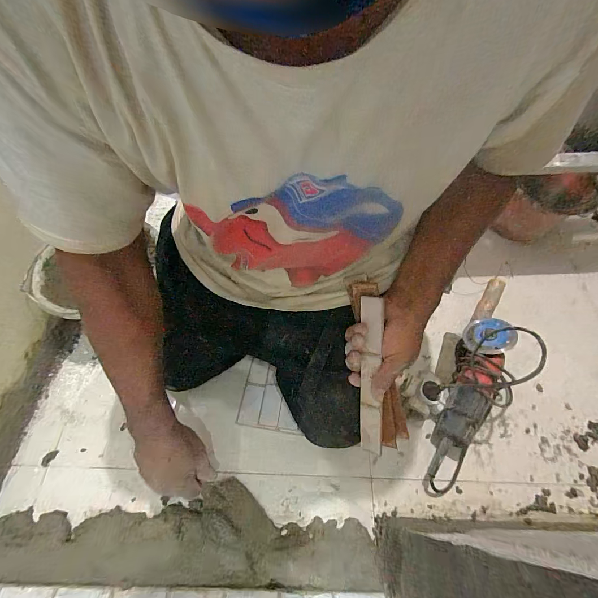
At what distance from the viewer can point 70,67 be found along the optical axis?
17.4 centimetres

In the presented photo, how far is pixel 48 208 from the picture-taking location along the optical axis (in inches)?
10.36

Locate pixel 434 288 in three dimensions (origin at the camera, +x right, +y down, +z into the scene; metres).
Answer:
(0.174, -0.013, 0.405)

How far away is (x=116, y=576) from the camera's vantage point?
487mm

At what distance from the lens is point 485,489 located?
22.44 inches

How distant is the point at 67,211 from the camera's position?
0.872 ft

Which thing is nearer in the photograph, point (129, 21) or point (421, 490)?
point (129, 21)

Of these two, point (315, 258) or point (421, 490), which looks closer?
point (315, 258)

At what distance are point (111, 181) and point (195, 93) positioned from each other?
120 mm

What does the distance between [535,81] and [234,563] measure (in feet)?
2.237

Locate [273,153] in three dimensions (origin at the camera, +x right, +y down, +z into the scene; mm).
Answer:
(-18, -104, 226)

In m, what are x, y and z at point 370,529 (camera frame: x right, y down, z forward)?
(0.121, 0.389, 0.535)

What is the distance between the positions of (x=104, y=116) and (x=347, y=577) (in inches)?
25.88

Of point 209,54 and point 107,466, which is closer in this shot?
point 209,54

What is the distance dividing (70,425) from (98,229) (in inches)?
21.09

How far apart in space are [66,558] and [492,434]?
0.769 m

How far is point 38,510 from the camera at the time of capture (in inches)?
21.30

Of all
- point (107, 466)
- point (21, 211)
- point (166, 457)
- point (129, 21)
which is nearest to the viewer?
point (129, 21)

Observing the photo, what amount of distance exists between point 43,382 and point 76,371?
2.41 inches

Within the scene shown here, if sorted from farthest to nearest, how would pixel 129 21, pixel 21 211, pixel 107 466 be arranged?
pixel 107 466, pixel 21 211, pixel 129 21

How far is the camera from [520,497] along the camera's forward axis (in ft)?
1.831

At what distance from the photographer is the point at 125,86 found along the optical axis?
18.4 cm

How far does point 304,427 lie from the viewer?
54.7 centimetres
